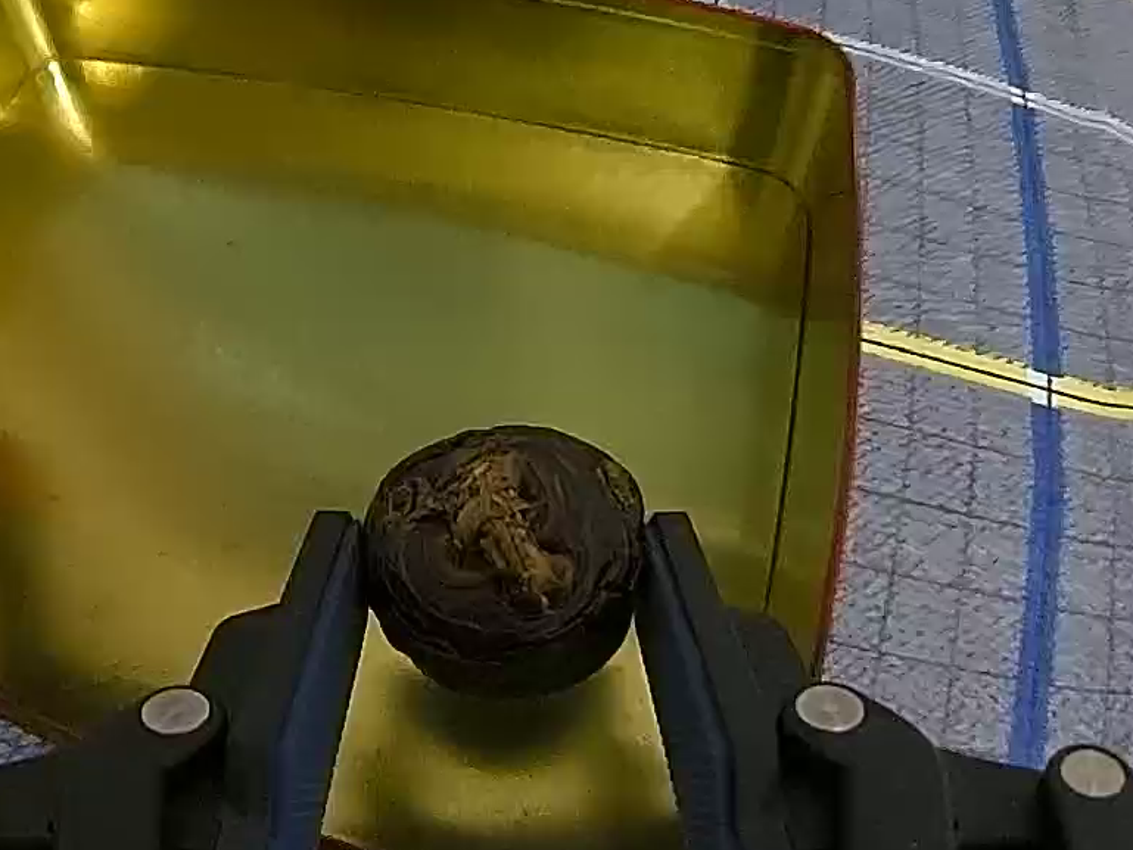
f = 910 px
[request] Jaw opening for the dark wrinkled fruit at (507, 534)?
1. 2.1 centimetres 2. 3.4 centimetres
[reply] 2. 3.4 centimetres
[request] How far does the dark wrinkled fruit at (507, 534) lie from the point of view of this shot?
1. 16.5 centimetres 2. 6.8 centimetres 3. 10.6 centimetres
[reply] 3. 10.6 centimetres
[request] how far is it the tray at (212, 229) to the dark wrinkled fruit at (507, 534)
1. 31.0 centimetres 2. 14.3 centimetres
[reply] 2. 14.3 centimetres
